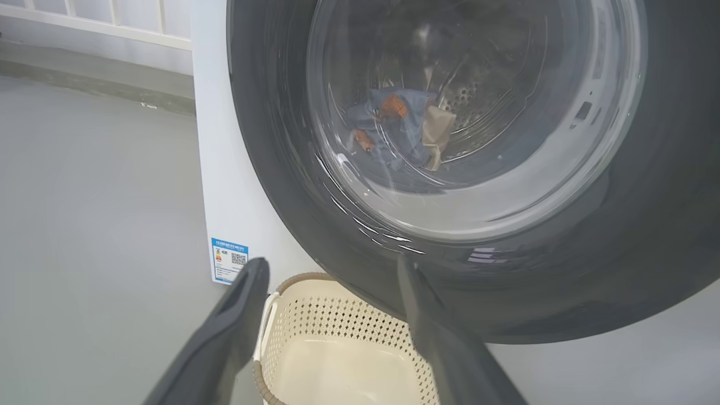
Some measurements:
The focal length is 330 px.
Question: In terms of distance from the camera, by what margin does the point at [185, 170] exceed the point at [39, 358]? (in inches)
Answer: The point at [185, 170] is more remote from the camera than the point at [39, 358] by 15.6 inches.

Question: Give me the depth of the clothes @ [403, 127]. (in inches)
Answer: Measured from the camera, the clothes @ [403, 127] is 18.1 inches away.

Question: Of the point at [127, 82] and the point at [420, 113], which is a longer way from the camera?
Answer: As for the point at [127, 82] and the point at [420, 113], the farther away is the point at [127, 82].

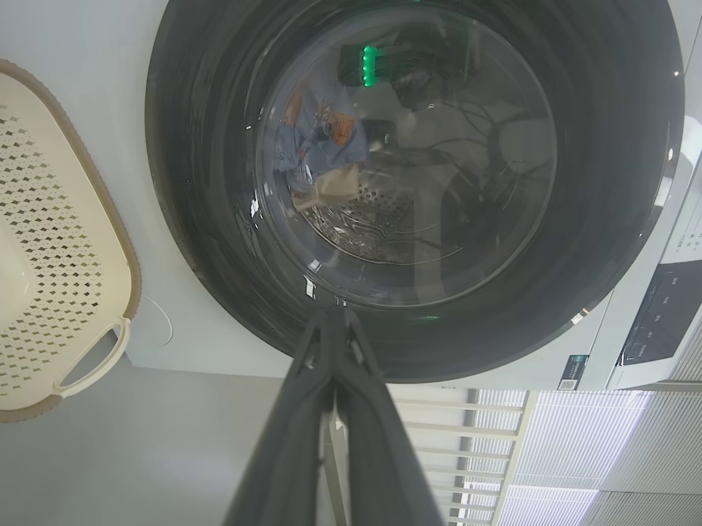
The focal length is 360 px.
Question: In terms of distance from the camera, by what margin does the point at [637, 323] exceed the point at [322, 31]? (in inches)
Answer: The point at [637, 323] is more remote from the camera than the point at [322, 31] by 3.7 inches.

Question: Give me the depth of the point at [216, 89]. (in inches)
Answer: Measured from the camera, the point at [216, 89] is 11.7 inches away.

Question: Of the point at [550, 368] and the point at [693, 227], which is a longer way from the camera?
Answer: As for the point at [550, 368] and the point at [693, 227], the farther away is the point at [550, 368].

